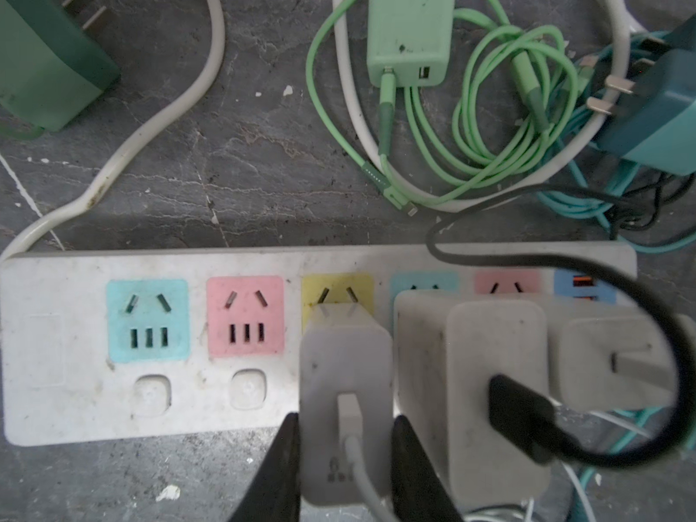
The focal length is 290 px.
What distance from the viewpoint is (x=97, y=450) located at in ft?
0.515

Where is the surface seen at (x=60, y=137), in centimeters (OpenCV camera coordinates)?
(-15.0, -6.1, 15.4)

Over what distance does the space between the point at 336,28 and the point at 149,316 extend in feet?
0.537

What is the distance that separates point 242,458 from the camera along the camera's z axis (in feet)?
0.537

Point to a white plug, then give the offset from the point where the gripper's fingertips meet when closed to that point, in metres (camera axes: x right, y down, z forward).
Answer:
(344, 361), offset (0.000, -0.023, -0.008)

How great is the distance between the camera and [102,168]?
0.144 metres

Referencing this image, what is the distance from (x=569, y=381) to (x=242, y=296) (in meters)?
0.123

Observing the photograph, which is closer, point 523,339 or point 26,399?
point 523,339

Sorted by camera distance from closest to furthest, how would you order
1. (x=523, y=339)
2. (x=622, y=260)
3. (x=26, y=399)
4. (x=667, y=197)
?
(x=523, y=339), (x=26, y=399), (x=622, y=260), (x=667, y=197)

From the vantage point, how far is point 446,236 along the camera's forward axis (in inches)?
6.77

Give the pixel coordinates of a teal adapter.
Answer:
(694,113)

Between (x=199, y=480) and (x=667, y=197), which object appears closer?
(x=199, y=480)

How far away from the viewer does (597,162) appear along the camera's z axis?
17.9 cm

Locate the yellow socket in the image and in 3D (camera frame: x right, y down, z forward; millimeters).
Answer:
(311, 289), at (-17, 13, 136)

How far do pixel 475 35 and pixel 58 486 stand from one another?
330 mm

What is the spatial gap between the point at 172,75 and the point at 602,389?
224 mm

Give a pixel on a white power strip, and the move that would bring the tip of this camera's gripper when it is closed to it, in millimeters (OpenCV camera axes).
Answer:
[63,344], offset (-122, -17, 32)

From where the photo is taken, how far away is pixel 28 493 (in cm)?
15.4

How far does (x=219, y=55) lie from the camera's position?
0.158 metres

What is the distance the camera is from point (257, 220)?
0.162 metres

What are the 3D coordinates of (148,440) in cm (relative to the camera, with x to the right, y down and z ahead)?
(-10.8, 9.1, 15.9)
